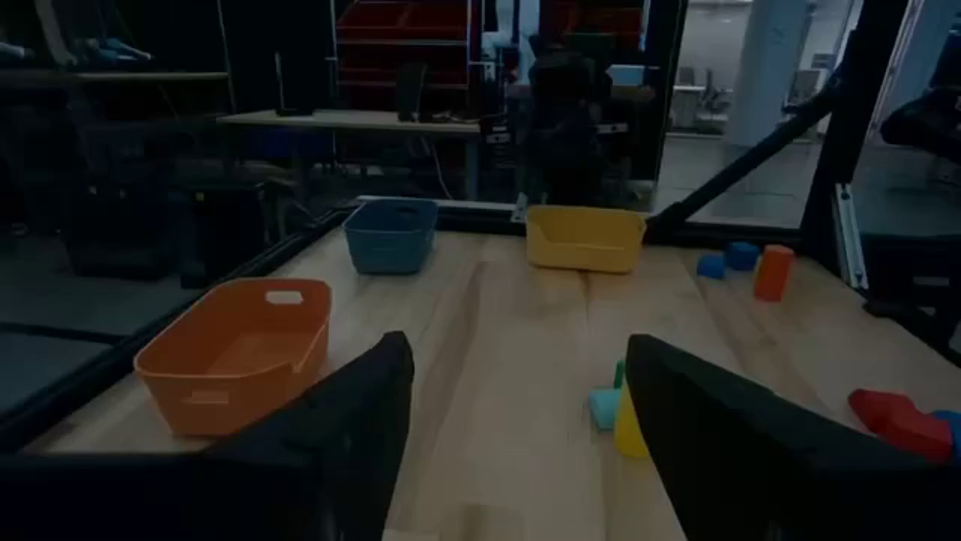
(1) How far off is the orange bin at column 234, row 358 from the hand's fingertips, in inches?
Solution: 15.1 inches
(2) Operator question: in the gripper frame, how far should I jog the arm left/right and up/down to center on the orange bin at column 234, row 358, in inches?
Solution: left 8.9 inches; down 6.0 inches
